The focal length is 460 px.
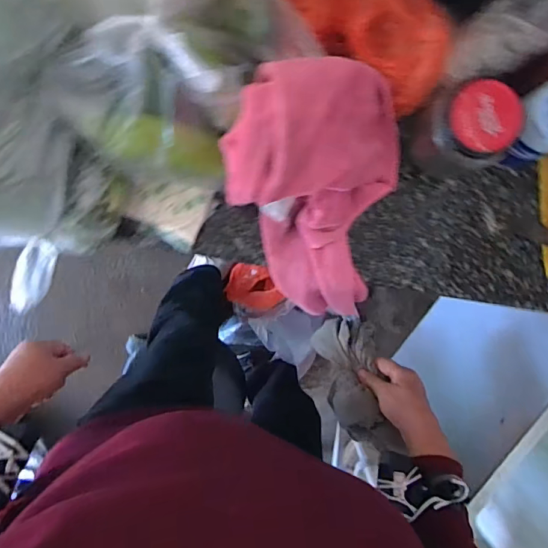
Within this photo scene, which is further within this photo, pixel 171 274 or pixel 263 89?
pixel 171 274

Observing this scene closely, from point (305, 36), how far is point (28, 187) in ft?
0.979

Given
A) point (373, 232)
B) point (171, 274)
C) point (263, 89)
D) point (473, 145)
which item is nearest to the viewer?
point (263, 89)

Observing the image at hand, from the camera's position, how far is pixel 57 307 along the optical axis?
1.257m

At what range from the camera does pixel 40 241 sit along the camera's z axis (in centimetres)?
48.9

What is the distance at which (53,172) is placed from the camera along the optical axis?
0.422 m

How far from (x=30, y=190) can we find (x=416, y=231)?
0.405 meters

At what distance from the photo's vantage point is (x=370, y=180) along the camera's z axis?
501 millimetres

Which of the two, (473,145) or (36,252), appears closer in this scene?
(473,145)

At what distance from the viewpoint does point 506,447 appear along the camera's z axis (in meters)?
0.646

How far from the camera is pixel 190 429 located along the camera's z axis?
33.2cm

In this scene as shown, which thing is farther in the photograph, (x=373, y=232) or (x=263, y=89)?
(x=373, y=232)

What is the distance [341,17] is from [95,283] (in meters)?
1.035

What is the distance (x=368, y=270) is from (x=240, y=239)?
0.153m

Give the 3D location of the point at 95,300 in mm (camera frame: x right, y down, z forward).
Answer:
(-494, 74, 1284)

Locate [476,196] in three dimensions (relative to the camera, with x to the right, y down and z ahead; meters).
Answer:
(0.237, -0.091, 0.536)

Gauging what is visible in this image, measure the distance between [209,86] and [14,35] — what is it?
0.487 ft

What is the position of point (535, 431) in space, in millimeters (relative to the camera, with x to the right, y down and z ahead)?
(360, 217, 624)

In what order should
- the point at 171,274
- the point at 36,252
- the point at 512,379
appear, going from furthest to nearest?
the point at 171,274 → the point at 512,379 → the point at 36,252

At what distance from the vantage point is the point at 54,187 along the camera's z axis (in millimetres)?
430

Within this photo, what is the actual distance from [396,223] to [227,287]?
2.358 ft

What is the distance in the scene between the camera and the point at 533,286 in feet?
1.778

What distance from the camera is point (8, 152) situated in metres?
0.383
